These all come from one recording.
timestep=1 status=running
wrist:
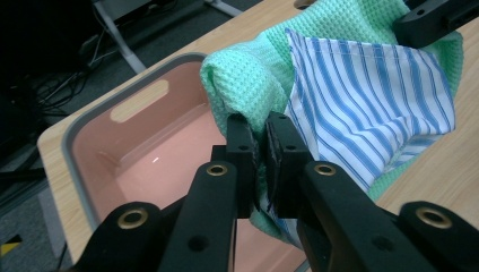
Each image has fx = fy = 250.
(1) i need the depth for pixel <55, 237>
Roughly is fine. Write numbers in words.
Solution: one hundred four centimetres
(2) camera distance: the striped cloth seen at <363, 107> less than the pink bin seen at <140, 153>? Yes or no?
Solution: yes
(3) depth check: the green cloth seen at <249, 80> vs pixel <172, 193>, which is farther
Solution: pixel <172, 193>
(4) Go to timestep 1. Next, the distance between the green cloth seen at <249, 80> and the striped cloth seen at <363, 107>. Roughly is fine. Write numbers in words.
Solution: seven centimetres
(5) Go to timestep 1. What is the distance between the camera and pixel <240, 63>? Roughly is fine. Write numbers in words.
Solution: ten centimetres
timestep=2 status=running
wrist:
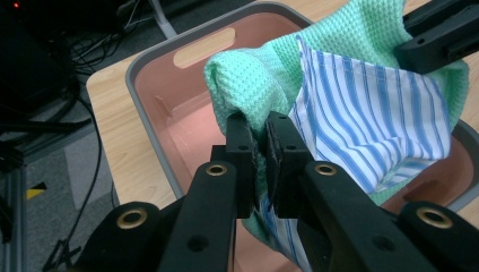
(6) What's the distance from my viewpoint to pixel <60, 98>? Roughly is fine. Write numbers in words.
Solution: one hundred thirty-four centimetres
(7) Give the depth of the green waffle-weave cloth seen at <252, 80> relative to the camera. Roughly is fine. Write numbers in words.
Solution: ten centimetres
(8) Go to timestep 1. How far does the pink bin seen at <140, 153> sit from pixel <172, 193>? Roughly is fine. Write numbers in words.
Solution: eight centimetres
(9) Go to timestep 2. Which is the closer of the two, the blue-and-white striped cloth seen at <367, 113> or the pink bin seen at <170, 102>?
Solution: the blue-and-white striped cloth
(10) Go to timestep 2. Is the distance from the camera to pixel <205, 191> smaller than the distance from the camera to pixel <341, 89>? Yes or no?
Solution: yes
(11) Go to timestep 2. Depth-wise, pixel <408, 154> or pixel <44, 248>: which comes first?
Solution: pixel <408, 154>
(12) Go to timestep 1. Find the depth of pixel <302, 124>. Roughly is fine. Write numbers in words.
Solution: eleven centimetres
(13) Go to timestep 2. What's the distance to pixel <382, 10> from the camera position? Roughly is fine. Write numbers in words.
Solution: twelve centimetres
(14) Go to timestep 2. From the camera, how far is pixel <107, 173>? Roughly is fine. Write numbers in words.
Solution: one hundred ten centimetres
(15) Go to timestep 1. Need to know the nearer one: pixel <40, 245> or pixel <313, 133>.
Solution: pixel <313, 133>
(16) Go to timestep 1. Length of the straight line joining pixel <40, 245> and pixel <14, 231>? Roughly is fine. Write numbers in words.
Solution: seventeen centimetres
